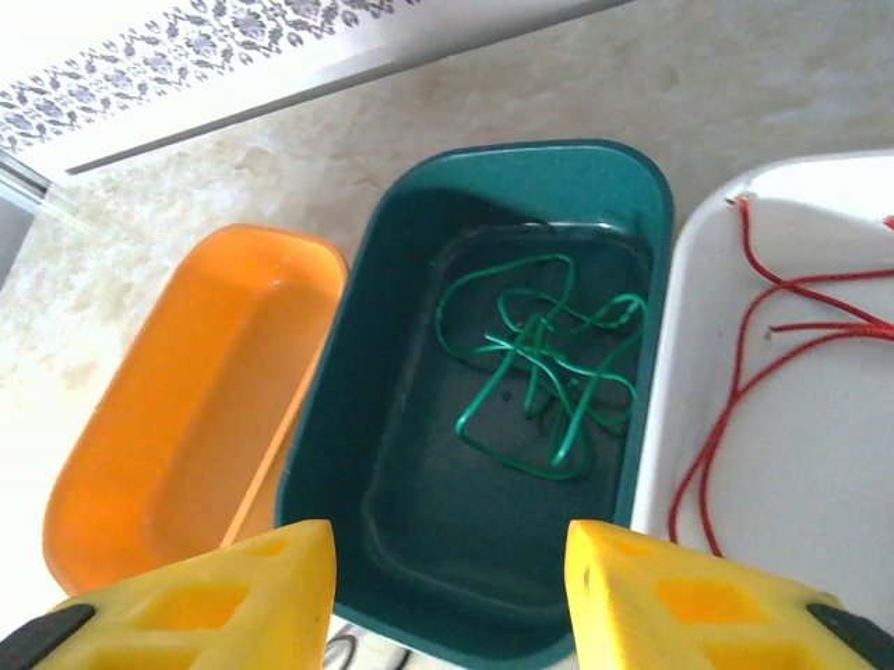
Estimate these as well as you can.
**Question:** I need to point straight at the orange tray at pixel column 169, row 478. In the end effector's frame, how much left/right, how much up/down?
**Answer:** Move 20.0 cm to the left and 18.8 cm down.

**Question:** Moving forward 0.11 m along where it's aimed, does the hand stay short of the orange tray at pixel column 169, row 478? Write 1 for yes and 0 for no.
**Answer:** 1

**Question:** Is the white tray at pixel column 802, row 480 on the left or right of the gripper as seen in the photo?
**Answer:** Right, no doubt.

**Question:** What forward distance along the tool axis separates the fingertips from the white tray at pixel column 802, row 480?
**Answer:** 11.5 cm in the pointing direction.

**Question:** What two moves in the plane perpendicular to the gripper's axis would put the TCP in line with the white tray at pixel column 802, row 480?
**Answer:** Aligning the claw with the white tray at pixel column 802, row 480 in the gripper's frame takes 15.3 cm to the right and 8.4 cm down.

